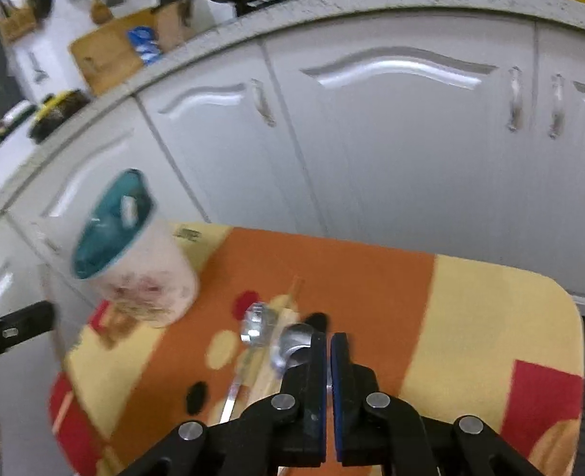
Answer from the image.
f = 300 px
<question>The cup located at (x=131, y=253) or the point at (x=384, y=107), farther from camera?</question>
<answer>point at (x=384, y=107)</answer>
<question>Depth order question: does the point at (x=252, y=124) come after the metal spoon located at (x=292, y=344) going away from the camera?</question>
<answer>Yes</answer>
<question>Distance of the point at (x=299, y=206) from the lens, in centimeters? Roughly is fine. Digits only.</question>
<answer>74</answer>
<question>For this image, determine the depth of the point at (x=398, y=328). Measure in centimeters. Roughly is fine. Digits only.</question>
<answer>23</answer>
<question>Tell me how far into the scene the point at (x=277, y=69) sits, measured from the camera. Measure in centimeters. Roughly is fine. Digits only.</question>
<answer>48</answer>
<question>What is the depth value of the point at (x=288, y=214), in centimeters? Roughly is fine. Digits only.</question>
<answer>79</answer>
